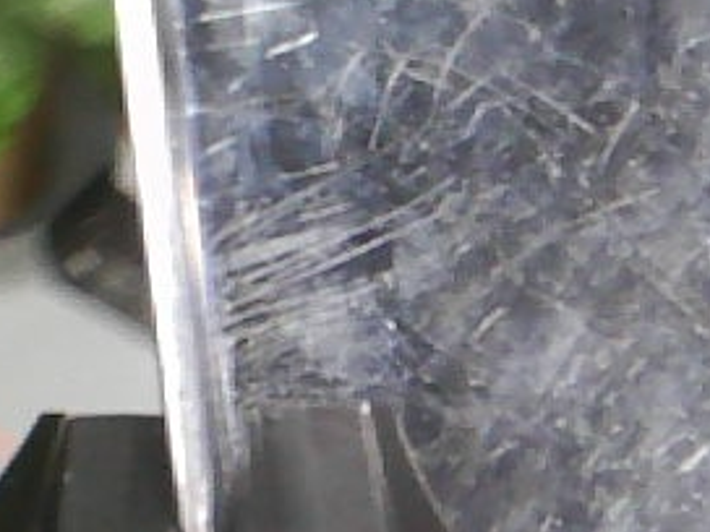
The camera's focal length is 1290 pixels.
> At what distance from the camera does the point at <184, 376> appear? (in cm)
11.0 cm
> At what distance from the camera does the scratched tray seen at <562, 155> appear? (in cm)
17.6 cm
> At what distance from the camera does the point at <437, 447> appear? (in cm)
17.0 cm
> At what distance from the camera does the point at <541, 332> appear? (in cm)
17.4 cm
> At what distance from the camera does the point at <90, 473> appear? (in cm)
10.0 cm
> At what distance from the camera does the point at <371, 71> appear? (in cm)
16.5 cm
